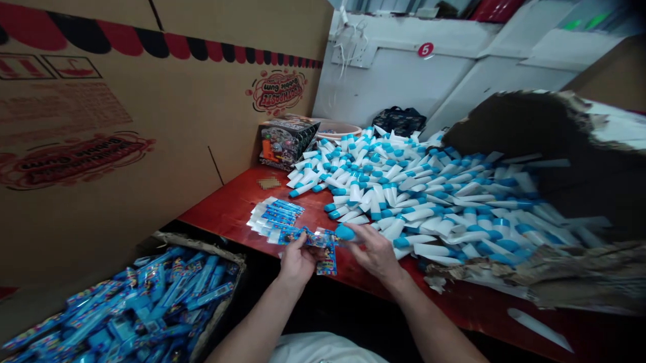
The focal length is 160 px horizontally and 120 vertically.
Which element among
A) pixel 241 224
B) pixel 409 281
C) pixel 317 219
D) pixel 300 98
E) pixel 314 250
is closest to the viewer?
pixel 409 281

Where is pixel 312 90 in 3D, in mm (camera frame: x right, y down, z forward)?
(-54, -596, 800)

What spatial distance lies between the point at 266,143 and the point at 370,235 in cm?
50.0

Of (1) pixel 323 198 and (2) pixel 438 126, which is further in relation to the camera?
(2) pixel 438 126

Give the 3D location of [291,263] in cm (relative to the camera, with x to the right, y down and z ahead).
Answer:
(-5.9, 20.0, 29.0)

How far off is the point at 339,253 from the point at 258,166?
48.8cm

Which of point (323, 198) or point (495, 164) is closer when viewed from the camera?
point (323, 198)

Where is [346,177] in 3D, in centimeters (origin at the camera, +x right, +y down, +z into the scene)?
(8.5, -2.2, 60.6)

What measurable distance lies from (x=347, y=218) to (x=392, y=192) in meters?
0.197

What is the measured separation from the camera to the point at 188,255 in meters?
0.448

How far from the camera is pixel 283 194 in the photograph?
51.6 cm

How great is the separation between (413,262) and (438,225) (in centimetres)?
14.2

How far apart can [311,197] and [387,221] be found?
239 millimetres

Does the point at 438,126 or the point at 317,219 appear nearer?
the point at 317,219

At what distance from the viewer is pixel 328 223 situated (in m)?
0.457

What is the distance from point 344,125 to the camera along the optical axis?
3.019 feet

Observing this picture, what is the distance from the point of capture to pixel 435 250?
0.389 m

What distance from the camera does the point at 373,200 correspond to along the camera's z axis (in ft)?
1.620

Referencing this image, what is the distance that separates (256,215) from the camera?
16.84 inches

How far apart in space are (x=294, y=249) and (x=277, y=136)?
1.461ft

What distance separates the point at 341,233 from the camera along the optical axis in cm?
30.1

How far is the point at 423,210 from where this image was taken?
468 millimetres

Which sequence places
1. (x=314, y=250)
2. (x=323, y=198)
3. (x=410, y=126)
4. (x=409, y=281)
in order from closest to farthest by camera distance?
(x=409, y=281), (x=314, y=250), (x=323, y=198), (x=410, y=126)
